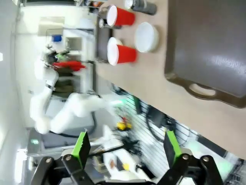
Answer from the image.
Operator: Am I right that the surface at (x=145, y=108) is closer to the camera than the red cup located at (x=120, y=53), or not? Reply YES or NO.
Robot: NO
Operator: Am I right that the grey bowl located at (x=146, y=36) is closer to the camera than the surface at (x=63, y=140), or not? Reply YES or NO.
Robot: YES
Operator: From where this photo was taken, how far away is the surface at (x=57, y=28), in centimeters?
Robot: 322.4 centimeters from the camera.
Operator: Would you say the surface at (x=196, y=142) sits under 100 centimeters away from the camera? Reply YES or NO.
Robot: YES
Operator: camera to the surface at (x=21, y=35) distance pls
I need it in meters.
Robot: Its depth is about 2.807 meters.
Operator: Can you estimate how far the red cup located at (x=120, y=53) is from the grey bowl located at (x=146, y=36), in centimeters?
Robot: I get 12.6 centimeters.
